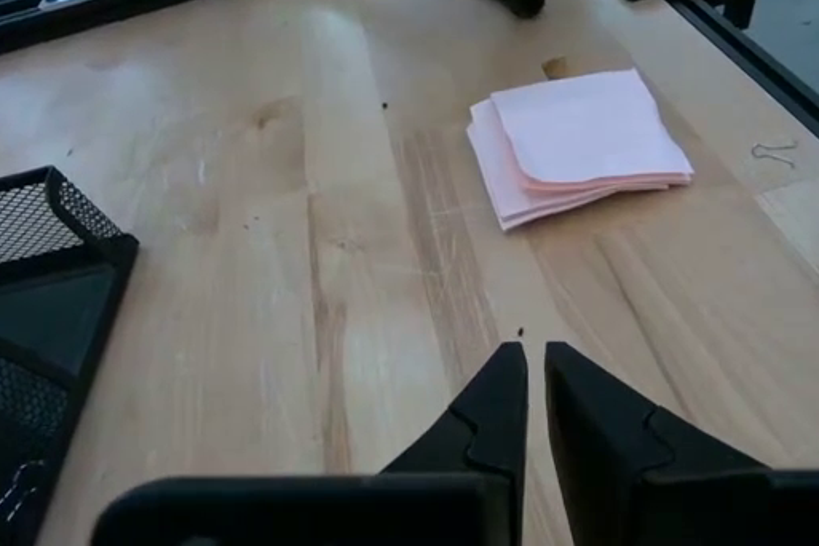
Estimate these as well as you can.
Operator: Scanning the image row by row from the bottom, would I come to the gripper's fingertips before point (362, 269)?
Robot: Yes.
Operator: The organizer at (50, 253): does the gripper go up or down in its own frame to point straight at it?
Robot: You'd move down.
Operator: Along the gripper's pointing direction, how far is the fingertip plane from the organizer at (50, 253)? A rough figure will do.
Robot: About 14 centimeters along the axis.
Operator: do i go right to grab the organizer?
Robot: no
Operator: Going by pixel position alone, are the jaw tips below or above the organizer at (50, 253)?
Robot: In the camera image, the jaw tips are below the organizer at (50, 253).
